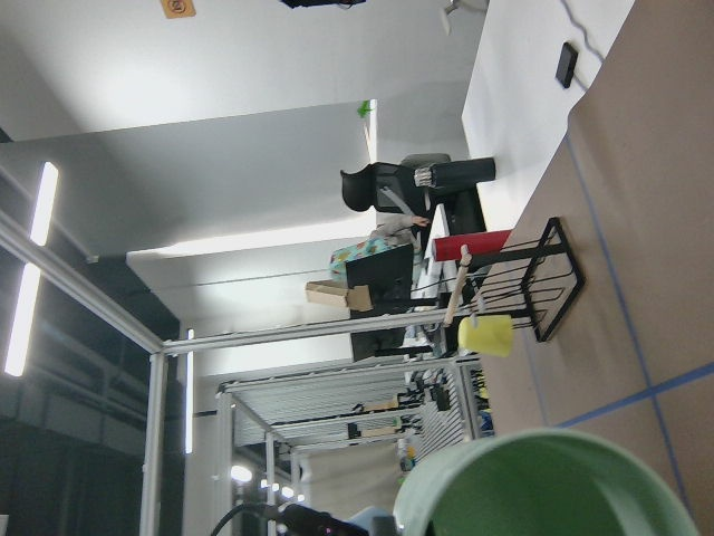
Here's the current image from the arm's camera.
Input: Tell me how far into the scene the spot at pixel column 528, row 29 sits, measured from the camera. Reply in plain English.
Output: The spot at pixel column 528, row 29 lies at roughly 1.159 metres from the camera.
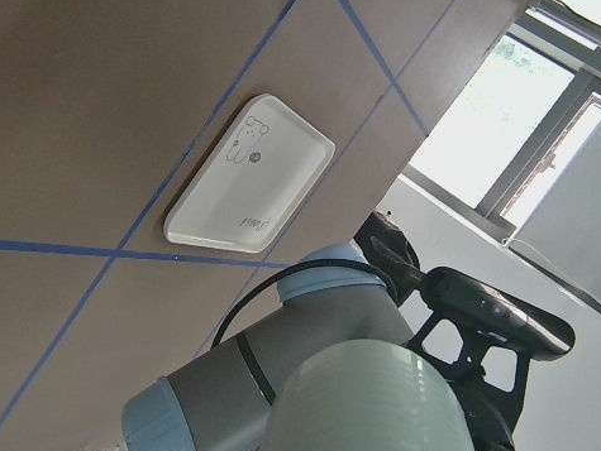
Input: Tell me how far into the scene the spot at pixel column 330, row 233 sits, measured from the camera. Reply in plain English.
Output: The spot at pixel column 330, row 233 lies at roughly 1.265 metres from the camera.
